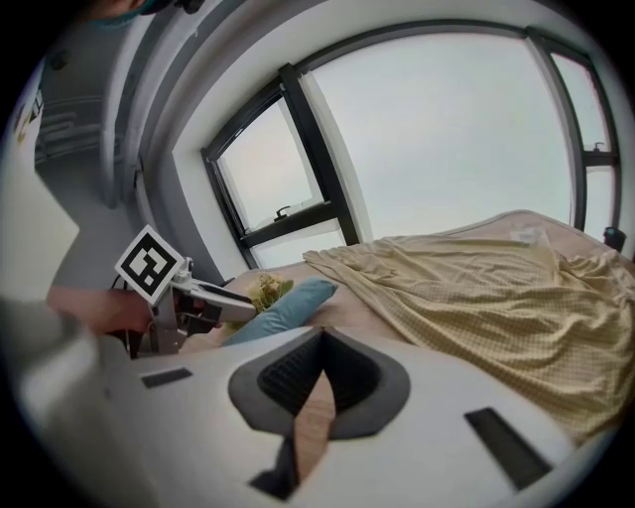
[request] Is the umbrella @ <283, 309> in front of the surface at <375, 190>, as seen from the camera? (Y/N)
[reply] Y
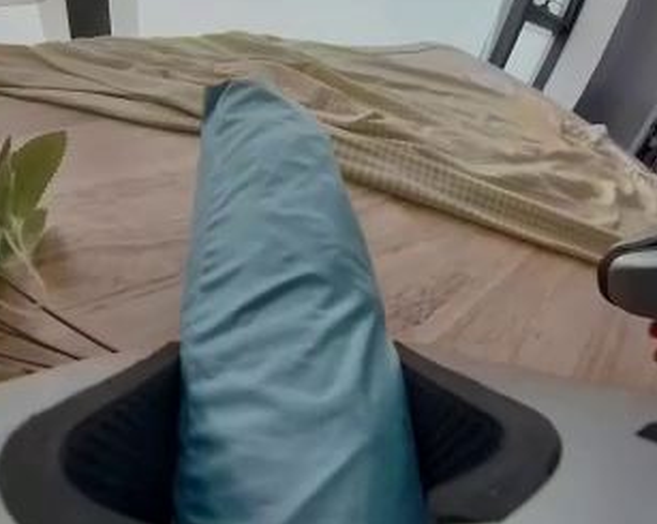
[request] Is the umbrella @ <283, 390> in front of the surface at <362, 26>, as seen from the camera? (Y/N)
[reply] Y
